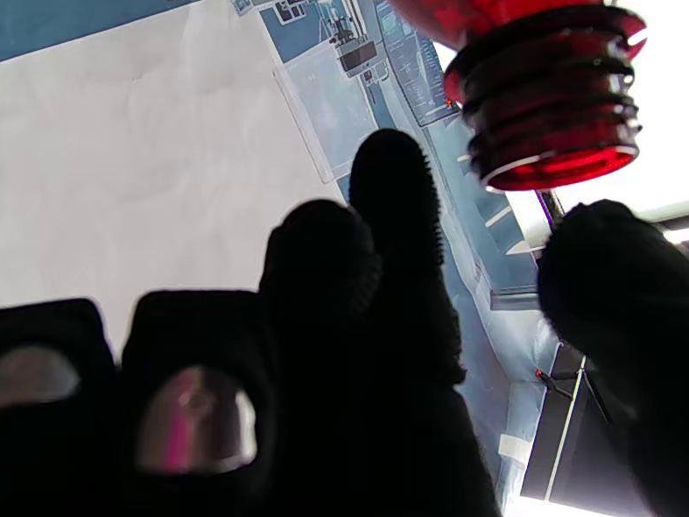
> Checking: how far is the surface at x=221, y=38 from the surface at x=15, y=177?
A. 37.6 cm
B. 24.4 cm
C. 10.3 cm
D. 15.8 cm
A. 37.6 cm
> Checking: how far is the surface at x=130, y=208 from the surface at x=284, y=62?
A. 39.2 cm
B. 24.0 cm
A. 39.2 cm
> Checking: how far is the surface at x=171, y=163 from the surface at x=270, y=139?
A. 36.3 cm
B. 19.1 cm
B. 19.1 cm
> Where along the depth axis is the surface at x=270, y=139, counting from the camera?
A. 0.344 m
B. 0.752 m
B. 0.752 m
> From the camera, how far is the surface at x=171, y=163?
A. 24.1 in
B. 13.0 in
A. 24.1 in
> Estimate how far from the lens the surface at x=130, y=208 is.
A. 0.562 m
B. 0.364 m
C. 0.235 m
A. 0.562 m
